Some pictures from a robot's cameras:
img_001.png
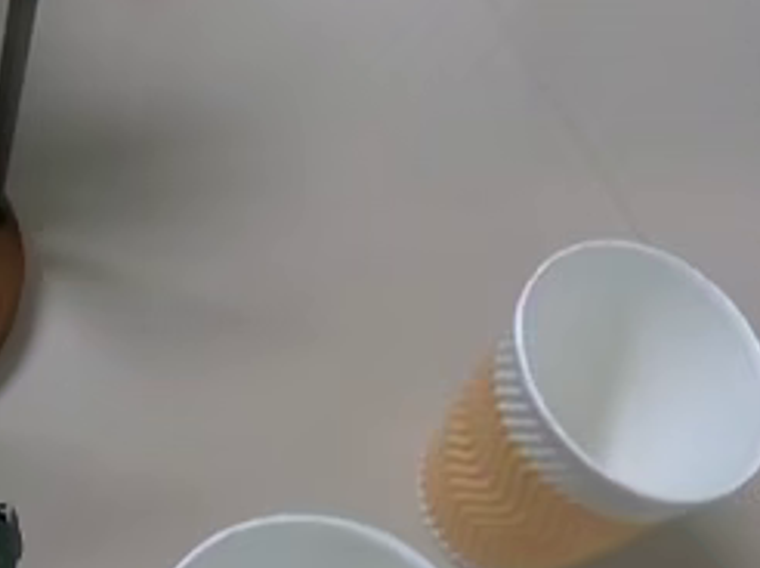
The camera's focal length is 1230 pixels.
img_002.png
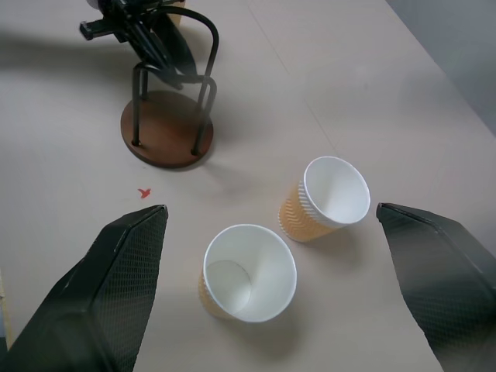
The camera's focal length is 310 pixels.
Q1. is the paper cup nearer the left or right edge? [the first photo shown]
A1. right

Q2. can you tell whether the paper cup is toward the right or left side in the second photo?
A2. right

